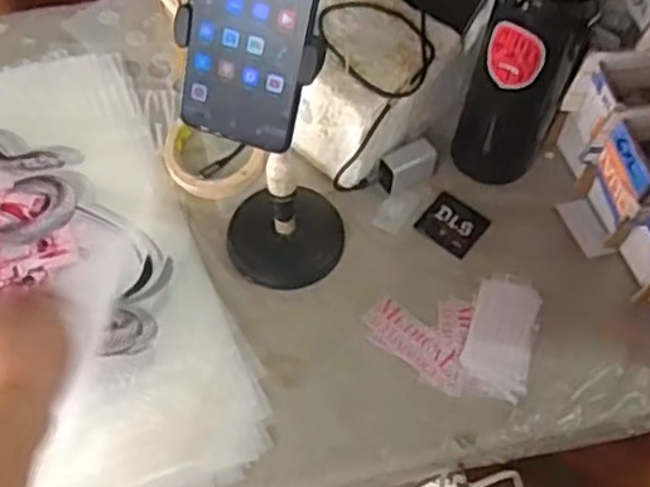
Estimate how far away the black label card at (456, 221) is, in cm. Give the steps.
Opposite edges: (427, 207), (477, 242)
Actual span ≈ 5.8 cm
Span in pixels = √((477 − 427)² + (242 − 207)²) = 61 px
Focal length ≈ 780 px
Distance = focal length × actual span / span in pixels = 780 × 5.8 / 61 = 74.2 cm
